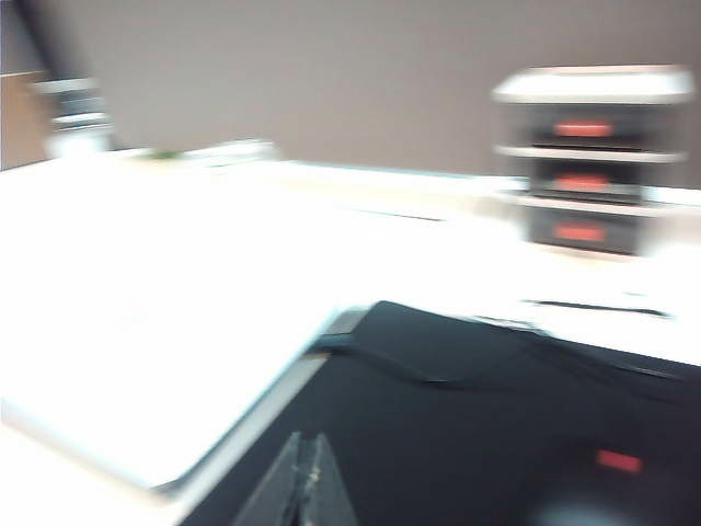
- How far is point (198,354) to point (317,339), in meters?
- 0.088 m.
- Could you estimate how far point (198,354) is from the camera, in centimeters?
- 36.8 cm.
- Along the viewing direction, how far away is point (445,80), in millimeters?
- 648 mm.
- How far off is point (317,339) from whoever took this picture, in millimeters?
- 382 mm.
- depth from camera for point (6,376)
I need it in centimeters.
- 36.4 cm.
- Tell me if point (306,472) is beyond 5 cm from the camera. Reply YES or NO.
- YES.
